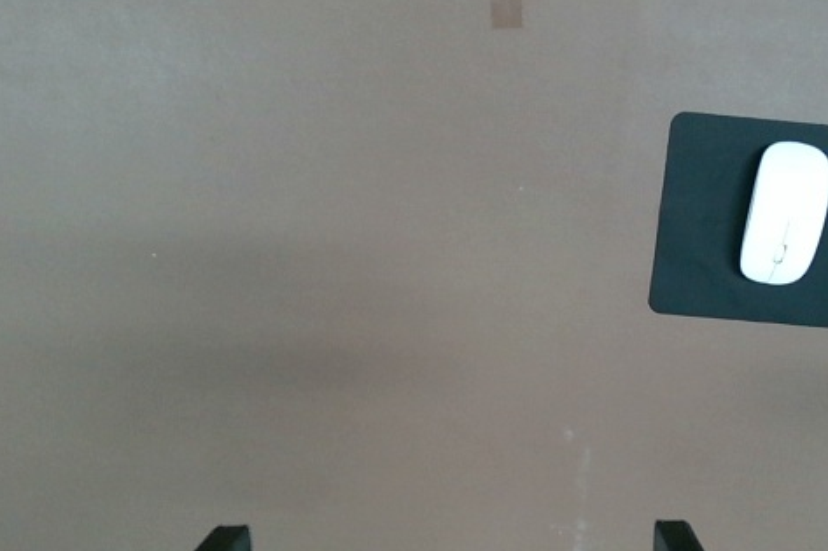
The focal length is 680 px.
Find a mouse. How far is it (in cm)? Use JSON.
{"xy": [786, 214], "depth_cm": 52.0}
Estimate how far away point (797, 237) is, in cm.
52.4
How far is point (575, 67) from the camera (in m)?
0.524
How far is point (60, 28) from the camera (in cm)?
52.3
